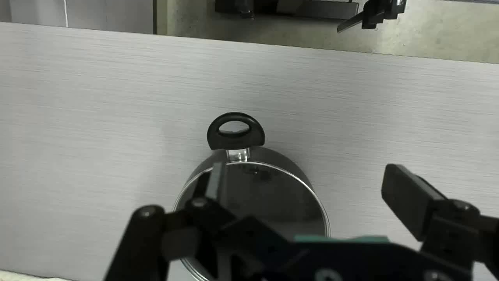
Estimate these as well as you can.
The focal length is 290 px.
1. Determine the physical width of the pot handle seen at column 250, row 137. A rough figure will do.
approximately 2 inches
